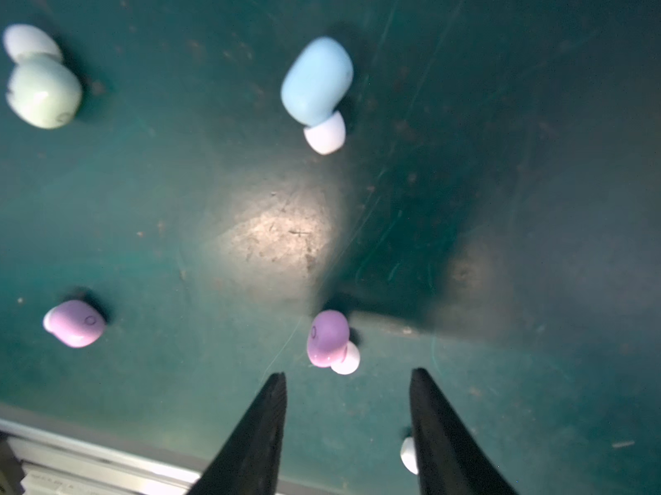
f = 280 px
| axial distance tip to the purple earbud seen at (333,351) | 1.3 centimeters |
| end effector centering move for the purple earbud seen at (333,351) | 0.7 centimeters left; 0.3 centimeters up |
